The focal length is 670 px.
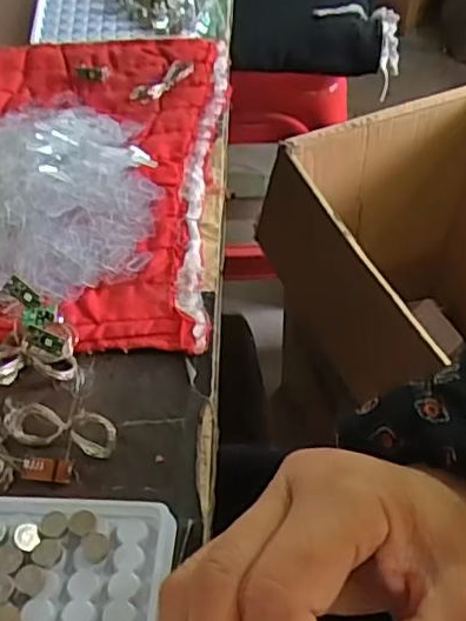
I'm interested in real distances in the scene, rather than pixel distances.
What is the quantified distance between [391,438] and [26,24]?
0.518 meters

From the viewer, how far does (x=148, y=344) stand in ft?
1.192

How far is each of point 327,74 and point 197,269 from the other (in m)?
0.699

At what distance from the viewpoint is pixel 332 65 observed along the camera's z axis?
99.1 centimetres

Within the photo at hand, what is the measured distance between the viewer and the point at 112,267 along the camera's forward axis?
15.76 inches

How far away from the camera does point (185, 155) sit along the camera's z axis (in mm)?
463

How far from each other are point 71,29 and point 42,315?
0.331 metres

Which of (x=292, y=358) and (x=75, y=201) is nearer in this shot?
(x=75, y=201)

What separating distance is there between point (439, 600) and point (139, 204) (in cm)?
31.4

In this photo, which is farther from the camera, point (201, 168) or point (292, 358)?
point (292, 358)

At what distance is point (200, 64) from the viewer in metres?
0.536

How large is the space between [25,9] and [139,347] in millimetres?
401

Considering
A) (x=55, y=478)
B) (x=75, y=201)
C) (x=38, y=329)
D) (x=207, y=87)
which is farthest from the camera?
(x=207, y=87)

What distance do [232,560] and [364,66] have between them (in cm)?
94.2

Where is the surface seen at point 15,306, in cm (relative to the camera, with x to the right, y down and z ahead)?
(-11.6, -0.1, 36.8)

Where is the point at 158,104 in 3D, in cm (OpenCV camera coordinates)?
(-5.3, -14.7, 50.8)

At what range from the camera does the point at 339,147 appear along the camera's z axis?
0.881 meters

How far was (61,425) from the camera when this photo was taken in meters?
0.327

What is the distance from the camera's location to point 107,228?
0.418 m

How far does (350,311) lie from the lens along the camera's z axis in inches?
36.65

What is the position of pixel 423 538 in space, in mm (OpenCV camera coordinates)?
(56, 67, 189)

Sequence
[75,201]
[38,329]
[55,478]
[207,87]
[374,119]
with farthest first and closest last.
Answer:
[374,119] → [207,87] → [75,201] → [38,329] → [55,478]

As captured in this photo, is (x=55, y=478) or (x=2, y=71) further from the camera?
(x=2, y=71)
